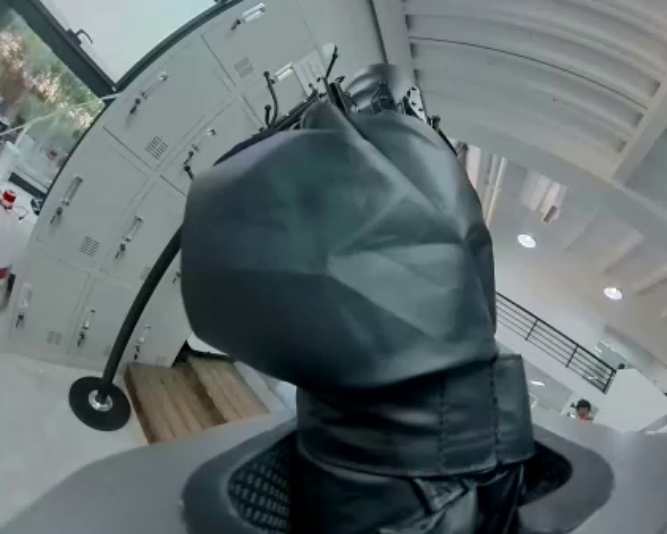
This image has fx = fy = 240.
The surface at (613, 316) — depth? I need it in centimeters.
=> 335.1 cm
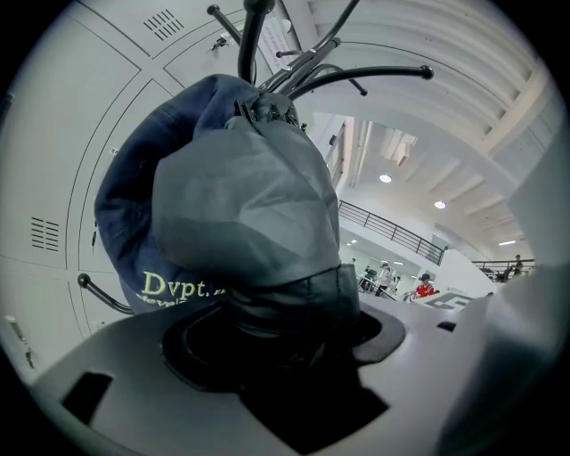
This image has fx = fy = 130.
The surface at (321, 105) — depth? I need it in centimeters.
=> 115.2 cm
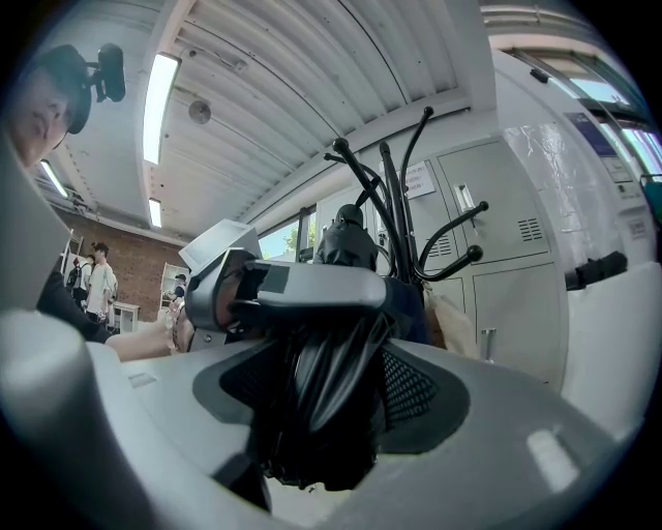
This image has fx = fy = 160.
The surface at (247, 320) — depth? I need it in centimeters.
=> 10.2 cm
